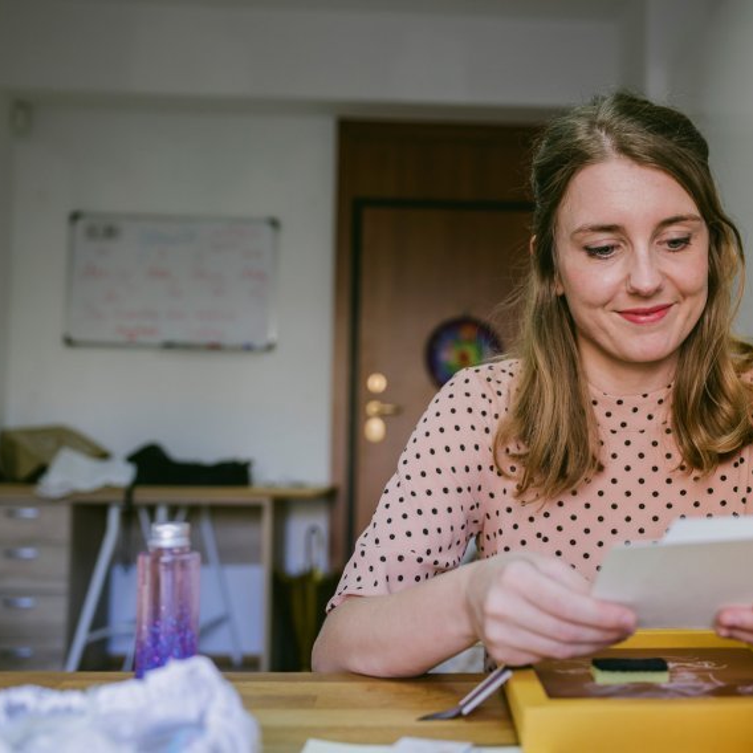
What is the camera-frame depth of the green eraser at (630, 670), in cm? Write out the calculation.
Edge pixels: (591, 671), (669, 670)
Physical size across the line of sight ≈ 6.5 cm
Size in pixels = √((669 - 591)² + (671 - 670)²) = 78 px
Focal length ≈ 880 px
Distance = focal length × physical size / size in pixels = 880 × 6.5 / 78 = 73.3 cm
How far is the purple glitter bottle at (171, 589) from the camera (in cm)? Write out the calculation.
Edge pixels: (170, 522), (164, 665)
Physical size across the line of sight ≈ 13.1 cm
Size in pixels = √((170 - 164)² + (665 - 522)²) = 143 px
Distance = focal length × physical size / size in pixels = 880 × 13.1 / 143 = 80.6 cm
